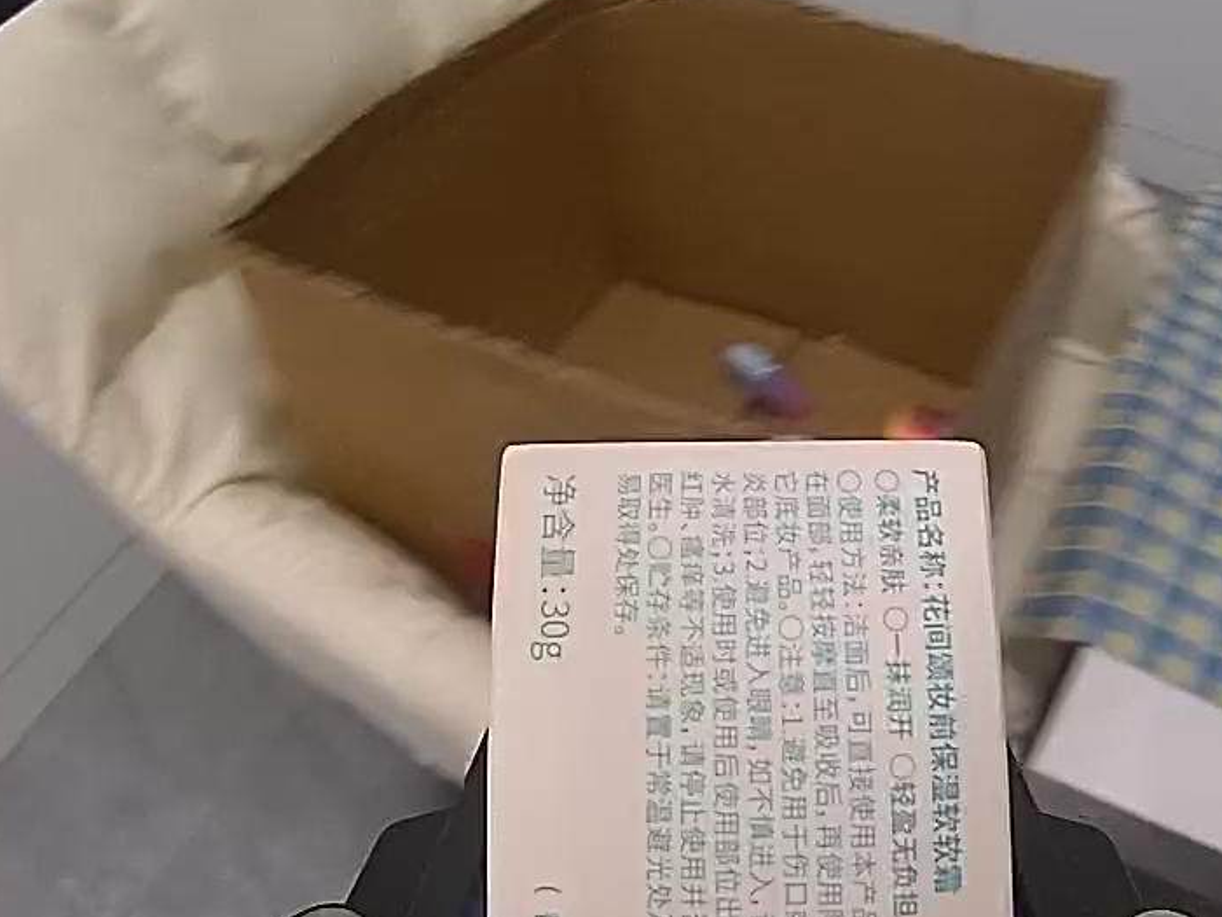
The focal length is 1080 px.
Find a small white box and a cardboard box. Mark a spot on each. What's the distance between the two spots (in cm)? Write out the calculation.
Small white box: pixel (748, 703), depth ≈ 8.4 cm
Cardboard box: pixel (652, 175), depth ≈ 62.7 cm
Gap in the image plane ≈ 20.0 cm
Depth gap = 62.7 - 8.4 = 54.3 cm
Total distance = sqrt(gap in the image plane^2 + depth gap^2) = sqrt(20.0^2 + 54.3^2) = 57.9 cm
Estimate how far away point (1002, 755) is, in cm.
8.3
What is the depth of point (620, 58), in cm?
57.7
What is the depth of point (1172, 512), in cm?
51.6
